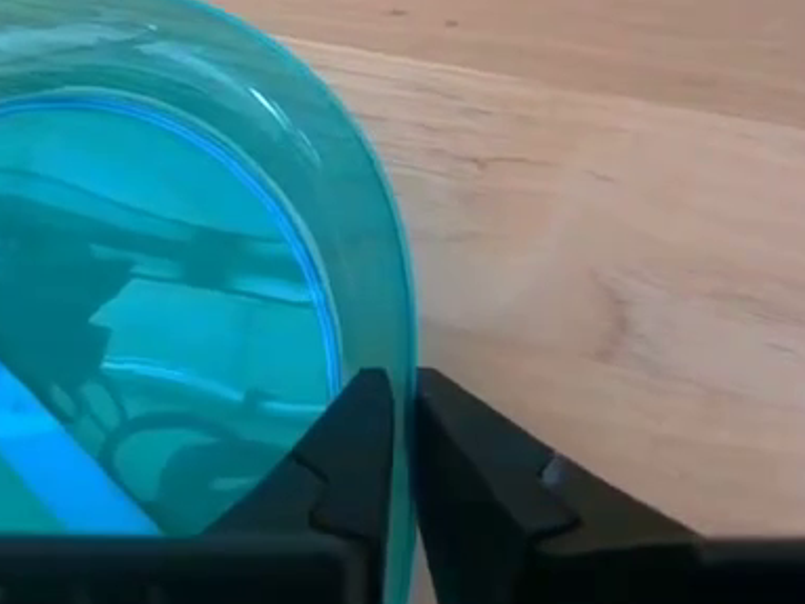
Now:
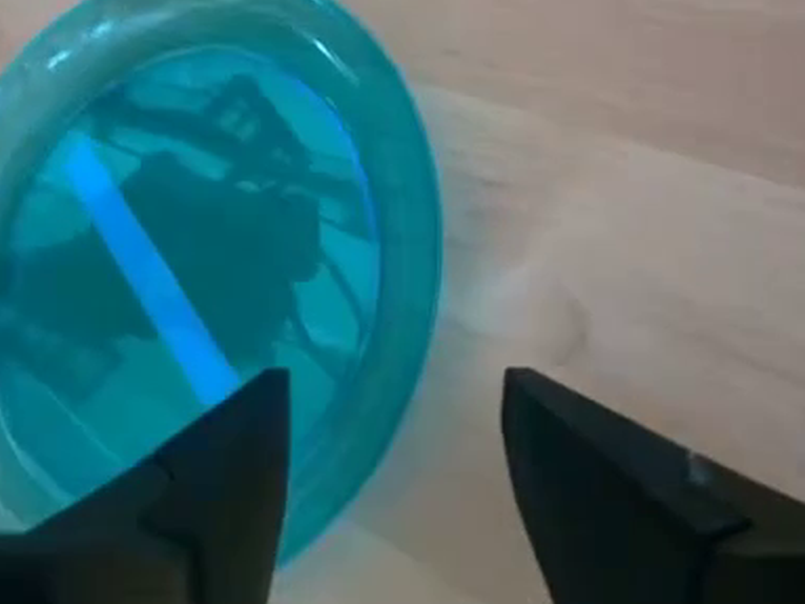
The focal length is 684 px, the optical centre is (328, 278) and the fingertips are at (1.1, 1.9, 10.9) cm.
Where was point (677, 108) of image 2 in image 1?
[671, 58]
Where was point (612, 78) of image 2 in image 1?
[593, 31]
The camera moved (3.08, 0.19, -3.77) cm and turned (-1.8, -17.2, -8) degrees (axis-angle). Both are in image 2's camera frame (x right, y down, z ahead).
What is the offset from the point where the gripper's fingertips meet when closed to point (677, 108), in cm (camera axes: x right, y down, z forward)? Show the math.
Same point in image 1: (671, 58)
Lens distortion: small
Corrected for the turn = (671, 58) rotated by (1.8, 17.2, 8) degrees = (1031, 56)
Disparity in x = 1031 − 677 = 354 px
Pixels from centre = 1031 − 328 = 703 px
Depth = (focal length × move right − pixels from centre × move ahead) ÷ disparity = (684 × 3.08 − 703 × (-3.77)) ÷ 354 = (2106.72 − (-2650.31)) ÷ 354 = 4757.03 ÷ 354 = 13.4 cm
Right of the camera = (x − centre x) × depth ÷ focal length = (677 − 328) × 13.4 ÷ 684 = 6.8 cm
Down from the camera = (y − centre y) × depth ÷ focal length = (108 − 278) × 13.4 ÷ 684 = -3.3 cm
Offset = (right, down, depth) − fingertips = (6.8, -3.3, 13.4) − (1.1, 1.9, 10.9) = (5.7, -5.2, 2.5) cm
Is that point where the fingertips would close? no
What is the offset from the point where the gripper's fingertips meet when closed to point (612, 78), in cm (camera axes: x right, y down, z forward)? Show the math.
Same point in image 1: (593, 31)
Lens distortion: small
Corrected for the turn = (593, 31) rotated by (1.8, 17.2, 8) degrees = (919, 18)
Disparity in x = 919 − 612 = 307 px
Pixels from centre = 919 − 328 = 591 px
Depth = (focal length × move right − pixels from centre × move ahead) ÷ disparity = (684 × 3.08 − 591 × (-3.77)) ÷ 307 = (2106.72 − (-2228.07)) ÷ 307 = 4334.79 ÷ 307 = 14.1 cm
Right of the camera = (x − centre x) × depth ÷ focal length = (612 − 328) × 14.1 ÷ 684 = 5.9 cm
Down from the camera = (y − centre y) × depth ÷ focal length = (78 − 278) × 14.1 ÷ 684 = -4.1 cm
Offset = (right, down, depth) − fingertips = (5.9, -4.1, 14.1) − (1.1, 1.9, 10.9) = (4.8, -6.0, 3.2) cm
Is that point where the fingertips would close? no
